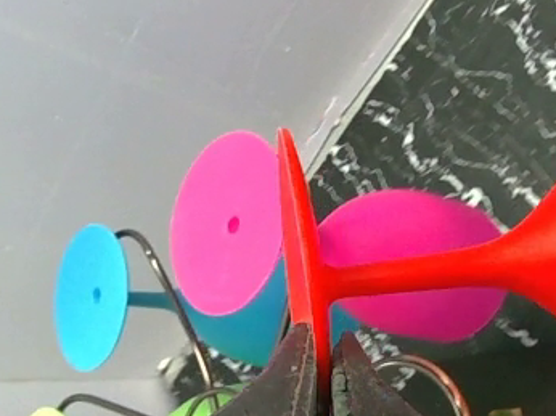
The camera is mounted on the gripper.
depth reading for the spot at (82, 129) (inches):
23.3
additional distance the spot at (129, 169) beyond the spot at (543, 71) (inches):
4.1
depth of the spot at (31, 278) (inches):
26.0
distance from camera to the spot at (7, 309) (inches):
26.3
